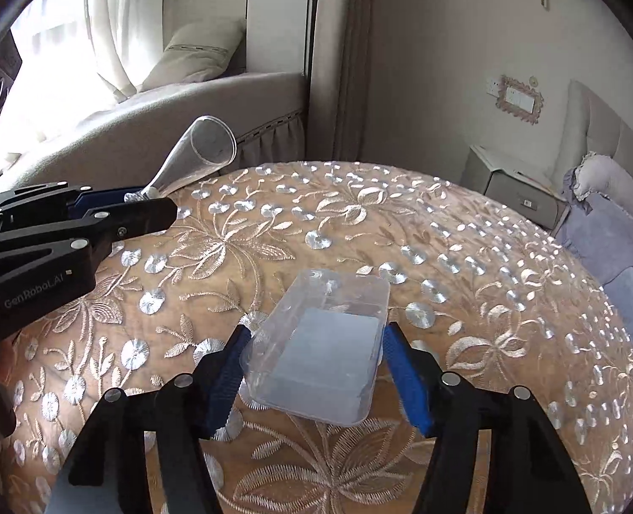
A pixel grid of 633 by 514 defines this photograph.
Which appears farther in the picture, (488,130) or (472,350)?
(488,130)

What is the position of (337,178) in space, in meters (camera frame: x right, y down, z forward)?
(0.027, -0.102, 0.328)

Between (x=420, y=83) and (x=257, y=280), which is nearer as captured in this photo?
(x=257, y=280)

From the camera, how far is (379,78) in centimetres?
99.7

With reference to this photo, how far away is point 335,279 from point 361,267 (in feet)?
0.095

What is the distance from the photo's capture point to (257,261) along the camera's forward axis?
0.211m

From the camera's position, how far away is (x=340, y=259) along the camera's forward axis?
0.717 feet

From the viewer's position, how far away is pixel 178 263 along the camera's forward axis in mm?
203

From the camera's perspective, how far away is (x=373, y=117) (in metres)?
1.143

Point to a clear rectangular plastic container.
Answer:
(324,348)

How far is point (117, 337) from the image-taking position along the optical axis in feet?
0.476

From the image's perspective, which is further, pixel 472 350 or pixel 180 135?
pixel 180 135

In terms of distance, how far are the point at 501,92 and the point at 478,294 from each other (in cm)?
129.5

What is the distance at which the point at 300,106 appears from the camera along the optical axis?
764mm

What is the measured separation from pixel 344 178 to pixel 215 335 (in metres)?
0.254

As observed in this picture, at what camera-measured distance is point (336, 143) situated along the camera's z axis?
0.842m

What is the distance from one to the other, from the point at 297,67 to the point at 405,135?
0.667 metres

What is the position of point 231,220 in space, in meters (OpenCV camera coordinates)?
(-0.085, -0.037, 0.251)
